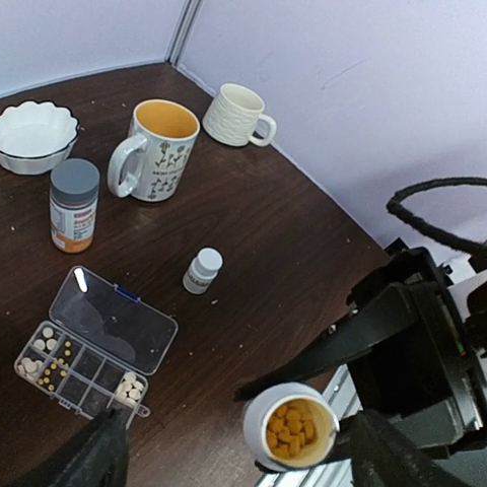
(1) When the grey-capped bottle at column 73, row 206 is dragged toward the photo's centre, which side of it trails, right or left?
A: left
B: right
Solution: A: left
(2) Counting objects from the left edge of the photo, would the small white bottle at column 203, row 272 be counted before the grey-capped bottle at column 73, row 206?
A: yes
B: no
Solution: B: no
